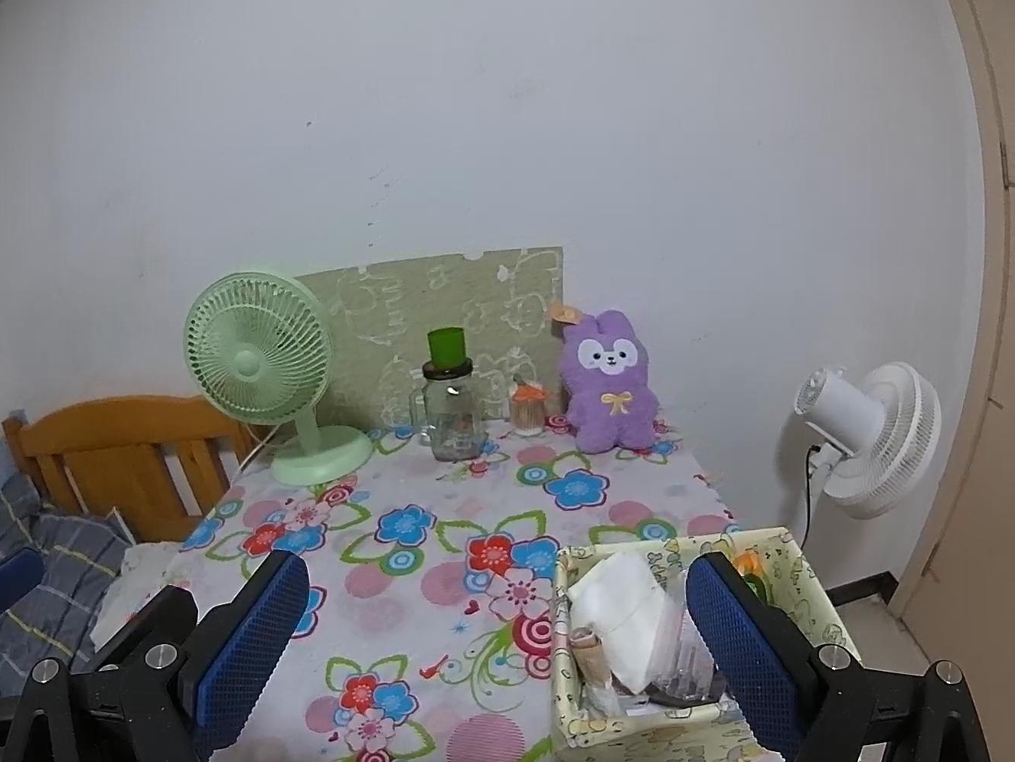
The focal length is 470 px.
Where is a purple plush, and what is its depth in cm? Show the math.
Location: (604, 363)
Endpoints: (568, 389), (646, 376)
Size in pixels = √((646 - 568)² + (389 - 376)²) = 79 px
True size ≈ 12.0 cm
Depth = focal length × true size / size in pixels = 470 × 12.0 / 79 = 71.4 cm
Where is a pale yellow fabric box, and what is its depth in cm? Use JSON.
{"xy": [591, 747], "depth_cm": 20.8}
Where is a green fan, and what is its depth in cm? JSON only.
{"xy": [259, 352], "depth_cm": 53.0}
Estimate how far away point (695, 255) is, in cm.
69.7
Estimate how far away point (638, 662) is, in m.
0.28
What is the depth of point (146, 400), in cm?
76.7
